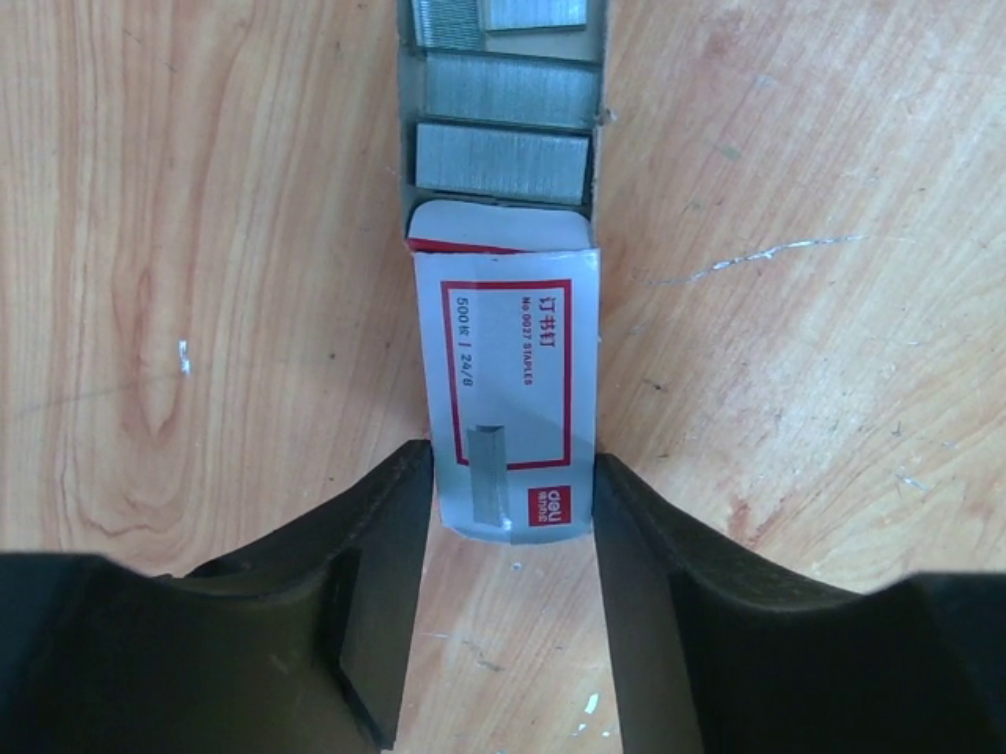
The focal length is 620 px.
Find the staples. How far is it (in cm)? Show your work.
Location: (503, 165)
Edge pixels: (416, 156), (586, 171)
Size in the image = sqrt((586 - 416)**2 + (171 - 156)**2) = 171 px
Physical size ~ 3.4 cm
Distance = focal length * physical size / size in the image = 620 * 3.4 / 171 = 12.3 cm
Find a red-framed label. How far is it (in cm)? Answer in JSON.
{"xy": [511, 385], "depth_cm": 13.0}
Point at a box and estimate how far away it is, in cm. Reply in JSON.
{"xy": [506, 314], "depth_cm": 12.4}
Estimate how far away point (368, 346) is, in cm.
14.9
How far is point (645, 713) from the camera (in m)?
0.084
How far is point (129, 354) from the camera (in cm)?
16.0
